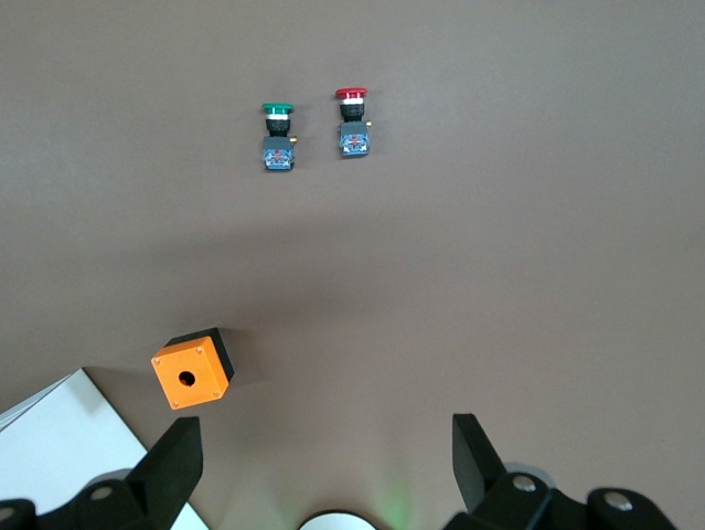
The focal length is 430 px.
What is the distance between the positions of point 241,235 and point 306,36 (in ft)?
0.853

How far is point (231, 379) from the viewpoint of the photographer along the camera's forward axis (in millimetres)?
625

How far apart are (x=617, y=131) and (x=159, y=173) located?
59.0 cm

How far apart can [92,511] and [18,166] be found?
0.614m

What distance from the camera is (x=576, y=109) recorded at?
20.91 inches

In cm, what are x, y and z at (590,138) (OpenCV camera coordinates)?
(30.5, -16.2, 54.0)

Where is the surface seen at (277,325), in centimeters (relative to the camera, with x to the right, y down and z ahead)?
(-10.6, 8.5, 60.5)

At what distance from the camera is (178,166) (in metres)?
0.550

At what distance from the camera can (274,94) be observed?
529 millimetres

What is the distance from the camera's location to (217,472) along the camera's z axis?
2.191ft

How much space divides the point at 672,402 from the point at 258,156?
70.4 cm

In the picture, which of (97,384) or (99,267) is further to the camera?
(97,384)

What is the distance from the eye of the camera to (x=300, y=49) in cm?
51.5

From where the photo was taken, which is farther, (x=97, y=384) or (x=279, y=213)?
(x=97, y=384)

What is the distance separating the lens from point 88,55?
0.517m

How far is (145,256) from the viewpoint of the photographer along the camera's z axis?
22.84 inches

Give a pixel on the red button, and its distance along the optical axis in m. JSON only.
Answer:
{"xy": [353, 120], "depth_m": 0.523}

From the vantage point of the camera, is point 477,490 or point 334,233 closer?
point 477,490
